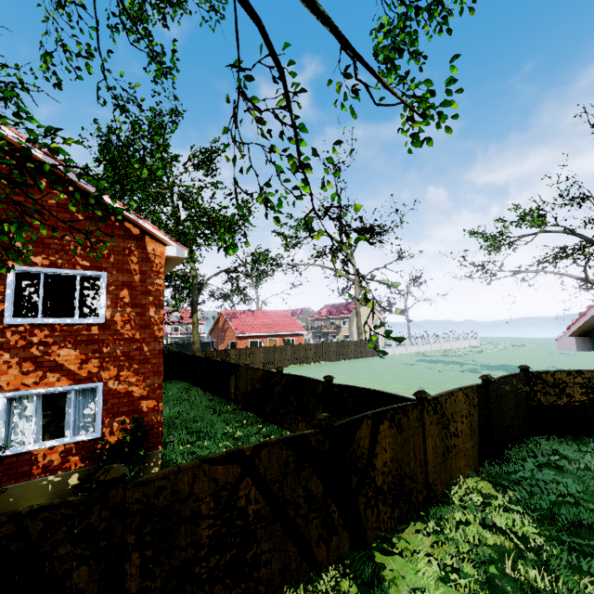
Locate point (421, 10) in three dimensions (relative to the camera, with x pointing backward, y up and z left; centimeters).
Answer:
(-434, 418, -182)

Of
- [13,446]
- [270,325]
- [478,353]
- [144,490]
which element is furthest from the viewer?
[478,353]

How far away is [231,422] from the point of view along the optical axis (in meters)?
12.9

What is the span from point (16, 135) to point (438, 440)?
12.8 metres

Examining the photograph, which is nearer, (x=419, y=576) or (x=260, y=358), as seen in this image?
(x=419, y=576)

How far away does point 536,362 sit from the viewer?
31859mm

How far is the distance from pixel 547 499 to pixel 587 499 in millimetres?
1107

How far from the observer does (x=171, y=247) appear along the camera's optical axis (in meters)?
9.10

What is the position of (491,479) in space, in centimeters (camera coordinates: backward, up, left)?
(-772, -474, -506)

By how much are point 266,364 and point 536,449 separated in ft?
79.4

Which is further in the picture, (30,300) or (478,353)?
(478,353)

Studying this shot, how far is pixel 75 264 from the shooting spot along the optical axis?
795 centimetres

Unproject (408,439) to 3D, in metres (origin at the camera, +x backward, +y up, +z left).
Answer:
(-6.69, -3.21, -2.52)

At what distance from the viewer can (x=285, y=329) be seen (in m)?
40.2

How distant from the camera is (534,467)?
826 centimetres

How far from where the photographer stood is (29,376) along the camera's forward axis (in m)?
7.19

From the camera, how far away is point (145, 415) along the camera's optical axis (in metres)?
8.50

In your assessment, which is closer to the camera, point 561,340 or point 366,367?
point 561,340

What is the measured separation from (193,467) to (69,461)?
578 centimetres

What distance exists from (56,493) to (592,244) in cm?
2599

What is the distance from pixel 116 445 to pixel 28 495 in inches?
82.9

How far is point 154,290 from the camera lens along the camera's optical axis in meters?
8.98

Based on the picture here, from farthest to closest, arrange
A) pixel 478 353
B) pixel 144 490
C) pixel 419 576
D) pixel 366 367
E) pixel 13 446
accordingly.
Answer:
pixel 478 353, pixel 366 367, pixel 13 446, pixel 419 576, pixel 144 490
